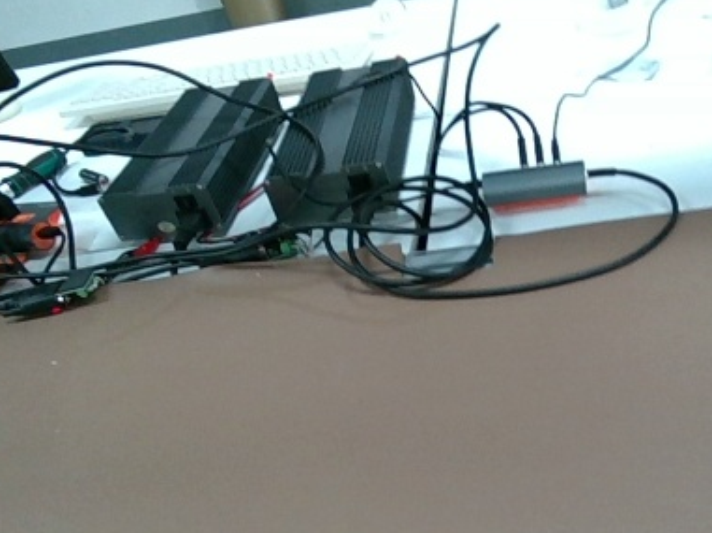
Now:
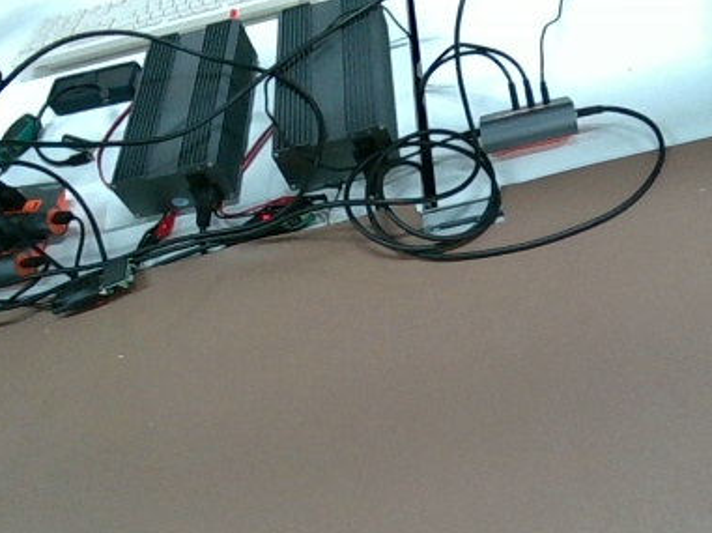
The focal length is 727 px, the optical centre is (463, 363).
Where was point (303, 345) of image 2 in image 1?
[246, 367]
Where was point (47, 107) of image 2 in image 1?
[77, 147]
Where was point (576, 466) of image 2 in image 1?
[523, 525]
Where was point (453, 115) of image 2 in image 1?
[458, 169]
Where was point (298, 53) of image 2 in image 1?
[316, 103]
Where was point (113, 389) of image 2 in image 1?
[33, 394]
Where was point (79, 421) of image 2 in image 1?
out of view
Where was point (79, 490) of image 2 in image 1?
out of view
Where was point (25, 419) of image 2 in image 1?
out of view
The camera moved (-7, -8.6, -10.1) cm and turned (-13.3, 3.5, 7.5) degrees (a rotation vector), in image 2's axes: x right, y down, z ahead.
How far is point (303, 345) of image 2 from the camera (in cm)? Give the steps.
Match in image 1: (246, 367)
Lens distortion: small
Corrected for the turn = (246, 367) rotated by (13.3, -3.5, -7.5) degrees = (182, 227)
Disparity in x = 182 − 303 = -121 px
Pixels from centre = 182 − 463 = -281 px
Depth = (focal length × move right − pixels from centre × move ahead) / disparity = (727 × (-7) − (-281) × (-10.1)) / (-121) = (-5089 − 2838.1) / (-121) = -7927.1 / (-121) = 65.5 cm
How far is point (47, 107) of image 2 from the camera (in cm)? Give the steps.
Match in image 1: (77, 147)
Lens distortion: small
Corrected for the turn = (77, 147) rotated by (13.3, -3.5, -7.5) degrees = (-65, -1)
Disparity in x = -65 − 47 = -112 px
Pixels from centre = -65 − 463 = -528 px
Depth = (focal length × move right − pixels from centre × move ahead) / disparity = (727 × (-7) − (-528) × (-10.1)) / (-112) = (-5089 − 5332.8) / (-112) = -10421.8 / (-112) = 93.1 cm
